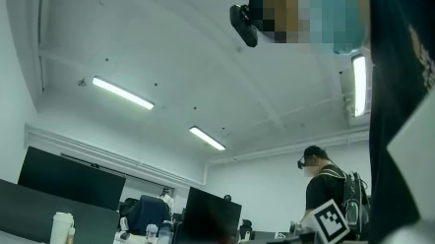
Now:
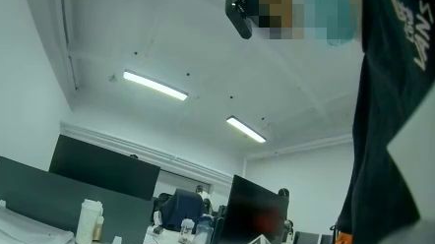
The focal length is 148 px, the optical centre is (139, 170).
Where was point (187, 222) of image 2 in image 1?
[151, 227]
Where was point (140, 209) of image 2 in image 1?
[107, 218]
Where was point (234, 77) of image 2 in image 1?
[199, 90]
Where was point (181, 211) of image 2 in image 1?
[146, 216]
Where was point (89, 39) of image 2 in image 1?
[61, 41]
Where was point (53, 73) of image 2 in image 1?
[21, 73]
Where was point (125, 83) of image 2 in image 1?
[94, 88]
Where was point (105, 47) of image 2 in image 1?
[77, 51]
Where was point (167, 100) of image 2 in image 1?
[134, 109]
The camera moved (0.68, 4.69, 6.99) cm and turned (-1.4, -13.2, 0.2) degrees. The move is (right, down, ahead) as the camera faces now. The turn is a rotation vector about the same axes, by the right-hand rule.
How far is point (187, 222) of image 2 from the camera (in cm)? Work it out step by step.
In image 1: (151, 227)
Lens distortion: small
Corrected for the turn = (151, 227) rotated by (1.4, 13.2, -0.2) degrees = (187, 225)
Shift in y = 225 - 222 = 3 px, too small to triangulate
Depth ≈ 97.1 cm
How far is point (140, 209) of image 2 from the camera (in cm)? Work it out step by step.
In image 1: (107, 218)
Lens distortion: small
Corrected for the turn = (107, 218) rotated by (1.4, 13.2, -0.2) degrees = (142, 213)
Shift in y = 213 - 209 = 4 px, too small to triangulate
Depth ≈ 67.2 cm
